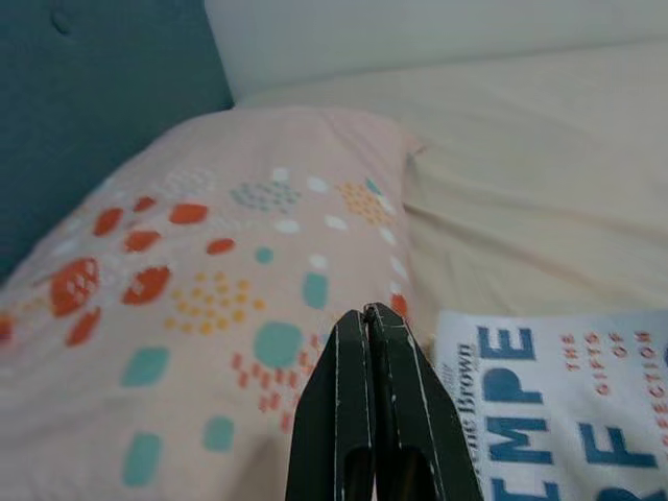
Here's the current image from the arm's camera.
Find the depth of pixel (105, 132).

about 51.4 cm

Calculate the distance from pixel (194, 304) to pixel (377, 205).

about 20.4 cm

the depth at pixel (458, 406)?

about 30.6 cm

Now determine: pixel (409, 70) or pixel (194, 304), which is farther from the camera?

pixel (409, 70)

Give me the range from the camera to pixel (239, 203).

about 35.2 cm

Camera distance of pixel (255, 327)?

about 25.2 cm

